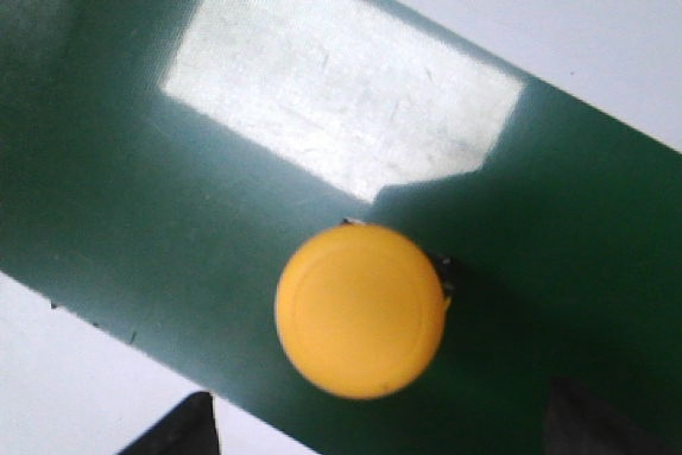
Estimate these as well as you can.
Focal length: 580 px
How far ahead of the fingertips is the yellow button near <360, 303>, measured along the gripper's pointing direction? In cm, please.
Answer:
1.2 cm
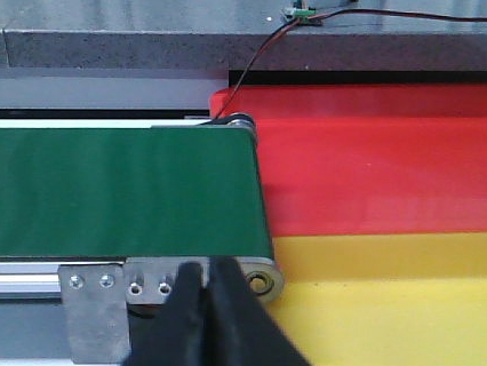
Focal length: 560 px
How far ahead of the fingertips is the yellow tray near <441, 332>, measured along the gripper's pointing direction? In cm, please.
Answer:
17.5 cm
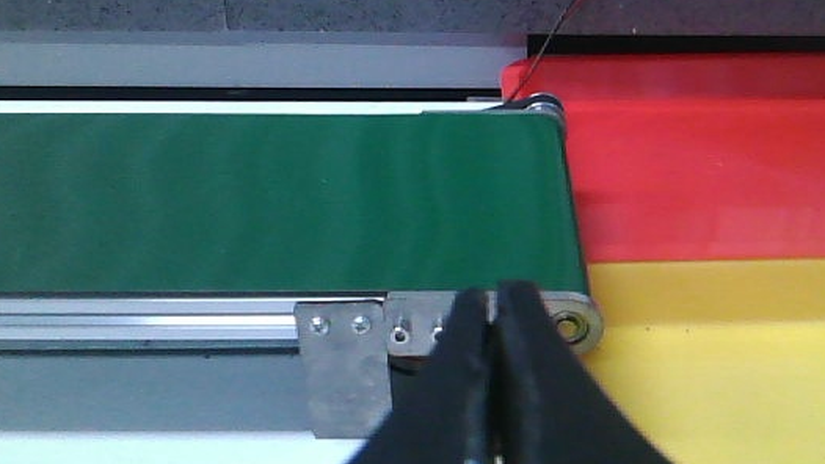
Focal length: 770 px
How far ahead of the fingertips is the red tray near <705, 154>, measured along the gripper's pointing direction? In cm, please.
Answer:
38.1 cm
